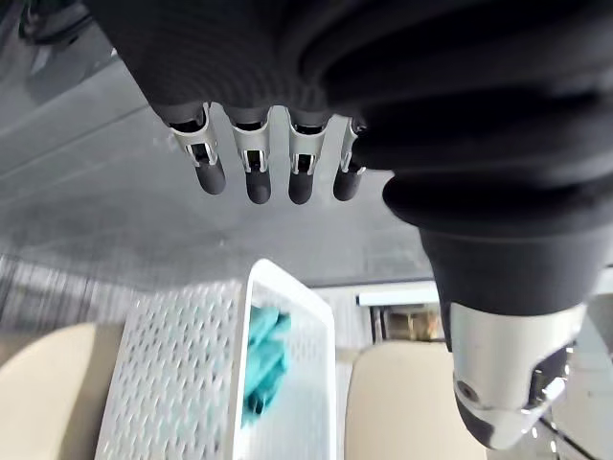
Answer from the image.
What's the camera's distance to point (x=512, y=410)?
0.117 m
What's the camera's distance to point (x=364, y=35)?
0.045 m
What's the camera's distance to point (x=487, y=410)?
0.126 m
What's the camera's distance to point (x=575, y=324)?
0.084 m
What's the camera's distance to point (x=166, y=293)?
0.205 m
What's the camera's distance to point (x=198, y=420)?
0.167 m
